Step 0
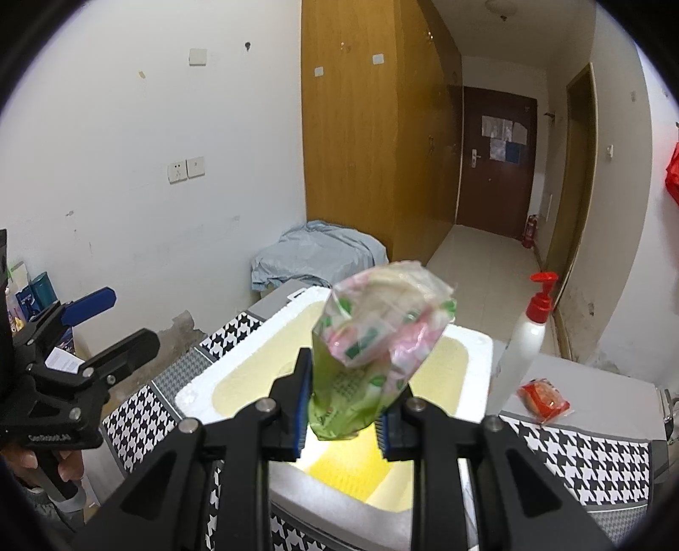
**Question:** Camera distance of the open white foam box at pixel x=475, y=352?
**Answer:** 0.173 metres

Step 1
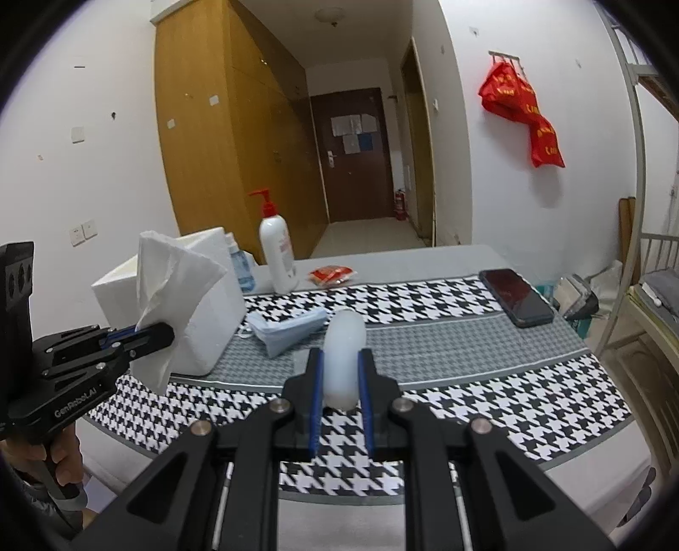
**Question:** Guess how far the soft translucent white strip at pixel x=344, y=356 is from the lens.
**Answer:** 0.122 metres

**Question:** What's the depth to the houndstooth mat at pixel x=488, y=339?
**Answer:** 0.294 metres

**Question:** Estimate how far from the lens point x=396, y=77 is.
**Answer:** 2.394 metres

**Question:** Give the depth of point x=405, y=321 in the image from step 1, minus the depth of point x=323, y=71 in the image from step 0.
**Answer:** -0.699 metres

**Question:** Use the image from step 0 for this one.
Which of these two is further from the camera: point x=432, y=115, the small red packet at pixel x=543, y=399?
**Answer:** Point x=432, y=115

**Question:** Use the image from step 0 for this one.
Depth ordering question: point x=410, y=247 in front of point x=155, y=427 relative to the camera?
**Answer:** No

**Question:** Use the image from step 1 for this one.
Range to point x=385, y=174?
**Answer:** 3.552 metres

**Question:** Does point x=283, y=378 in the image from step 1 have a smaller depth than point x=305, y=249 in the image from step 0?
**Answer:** Yes

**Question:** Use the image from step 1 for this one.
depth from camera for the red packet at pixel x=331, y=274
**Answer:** 0.480 metres

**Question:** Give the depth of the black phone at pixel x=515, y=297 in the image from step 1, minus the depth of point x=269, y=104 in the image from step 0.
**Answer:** -0.716 metres

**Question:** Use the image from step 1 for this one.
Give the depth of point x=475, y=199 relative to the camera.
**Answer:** 1.172 metres

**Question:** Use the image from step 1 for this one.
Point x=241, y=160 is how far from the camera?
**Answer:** 1.349 metres

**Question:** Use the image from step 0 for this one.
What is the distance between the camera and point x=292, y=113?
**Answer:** 1.210 metres

